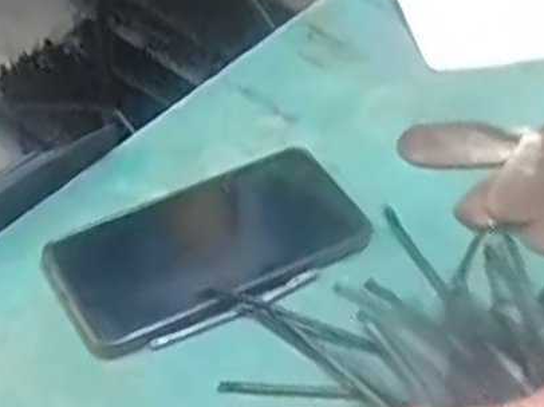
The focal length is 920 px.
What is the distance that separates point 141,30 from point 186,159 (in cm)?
92.4

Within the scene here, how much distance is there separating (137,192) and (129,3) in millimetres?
955

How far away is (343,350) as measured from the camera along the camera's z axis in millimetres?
456

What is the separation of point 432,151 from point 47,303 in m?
0.238

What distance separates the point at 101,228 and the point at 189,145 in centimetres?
7.9

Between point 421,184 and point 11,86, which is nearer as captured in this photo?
point 421,184

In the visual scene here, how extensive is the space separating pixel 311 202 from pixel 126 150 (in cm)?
10.9

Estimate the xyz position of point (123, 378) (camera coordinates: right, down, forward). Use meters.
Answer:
(-0.070, 0.082, 0.425)

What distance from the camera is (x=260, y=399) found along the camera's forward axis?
0.432m

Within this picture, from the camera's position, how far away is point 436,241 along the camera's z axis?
486mm

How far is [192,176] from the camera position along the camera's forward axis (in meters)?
0.514

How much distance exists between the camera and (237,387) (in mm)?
432

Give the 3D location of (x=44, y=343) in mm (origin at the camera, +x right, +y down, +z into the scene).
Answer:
(-109, 67, 430)

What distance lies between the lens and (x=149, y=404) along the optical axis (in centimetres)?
41.9

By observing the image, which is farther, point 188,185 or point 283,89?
point 283,89

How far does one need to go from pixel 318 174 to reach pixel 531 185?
12.1 cm

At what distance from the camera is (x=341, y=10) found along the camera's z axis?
637mm

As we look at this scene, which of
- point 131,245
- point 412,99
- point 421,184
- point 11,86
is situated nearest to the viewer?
point 131,245

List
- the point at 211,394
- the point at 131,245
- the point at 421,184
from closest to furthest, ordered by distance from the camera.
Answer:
the point at 211,394 < the point at 131,245 < the point at 421,184

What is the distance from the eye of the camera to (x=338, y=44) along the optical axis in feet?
2.001

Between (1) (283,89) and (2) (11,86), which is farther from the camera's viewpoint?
(2) (11,86)

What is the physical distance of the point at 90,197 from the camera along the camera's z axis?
0.494 m

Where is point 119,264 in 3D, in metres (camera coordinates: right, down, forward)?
(-0.078, 0.031, 0.466)
